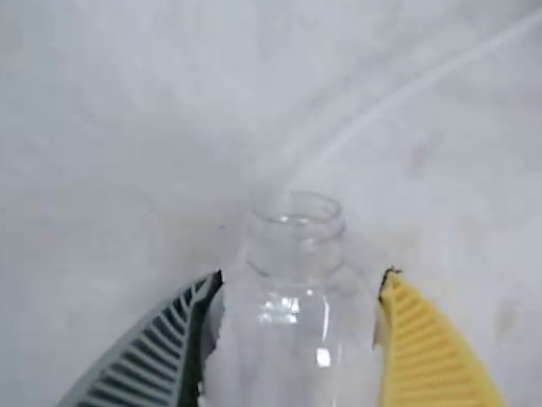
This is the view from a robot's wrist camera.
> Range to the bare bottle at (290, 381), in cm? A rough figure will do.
Roughly 14 centimetres.
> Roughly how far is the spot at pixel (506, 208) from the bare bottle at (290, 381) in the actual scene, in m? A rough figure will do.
Roughly 0.08 metres.
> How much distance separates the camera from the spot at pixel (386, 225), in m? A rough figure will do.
Roughly 0.13 metres.
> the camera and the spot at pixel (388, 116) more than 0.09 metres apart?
Yes.
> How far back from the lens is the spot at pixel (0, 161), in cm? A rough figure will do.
Roughly 14 centimetres.
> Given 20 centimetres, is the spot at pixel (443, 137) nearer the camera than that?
Yes.
